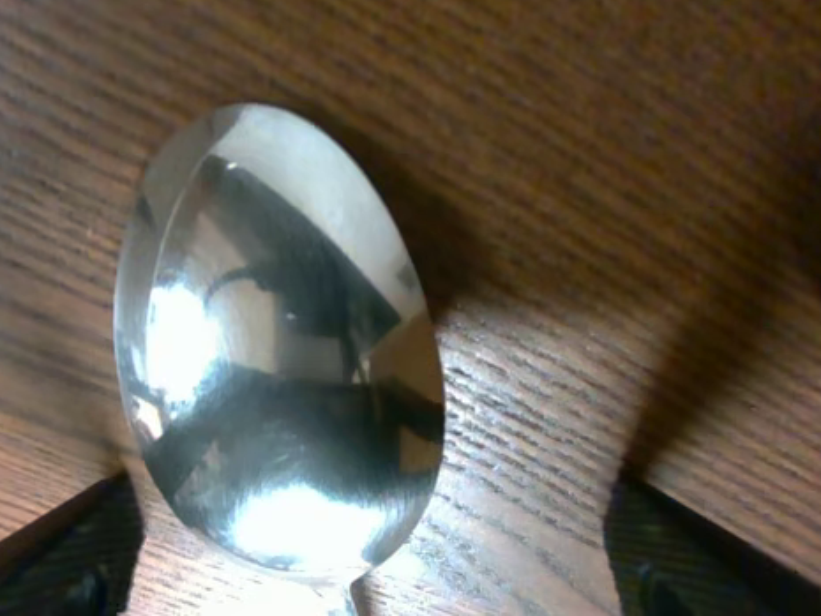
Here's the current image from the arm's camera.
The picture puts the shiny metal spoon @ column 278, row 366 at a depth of 3 inches.
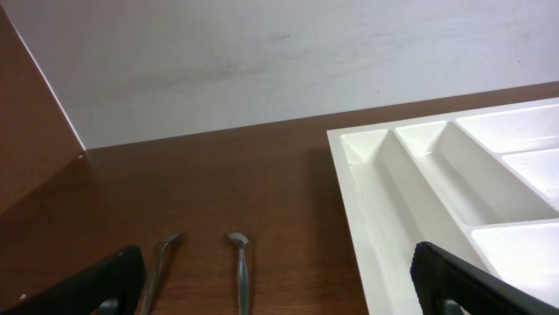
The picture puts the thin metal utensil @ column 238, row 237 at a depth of 13 inches.
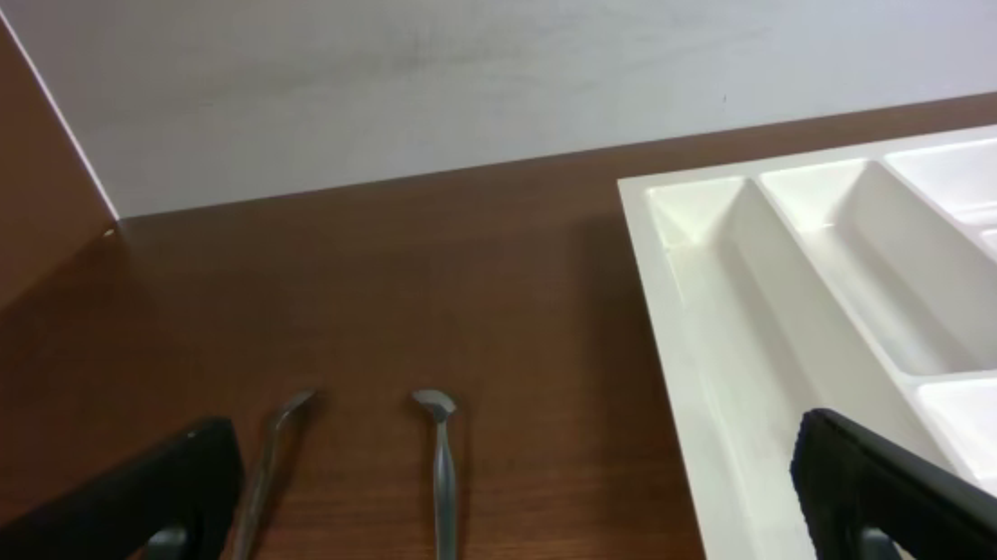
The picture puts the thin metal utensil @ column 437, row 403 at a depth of 13 inches.
